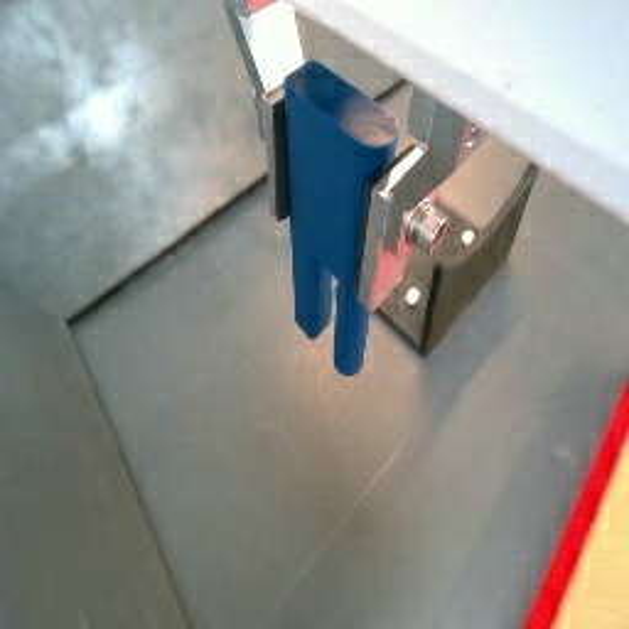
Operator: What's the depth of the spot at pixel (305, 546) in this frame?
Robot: 0.238 meters
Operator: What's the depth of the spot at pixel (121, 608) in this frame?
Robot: 0.199 meters
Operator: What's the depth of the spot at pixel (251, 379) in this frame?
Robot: 0.300 meters
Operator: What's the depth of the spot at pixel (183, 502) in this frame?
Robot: 0.257 meters
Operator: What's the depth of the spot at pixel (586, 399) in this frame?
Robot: 0.271 meters
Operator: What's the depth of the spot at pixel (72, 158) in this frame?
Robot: 0.338 meters
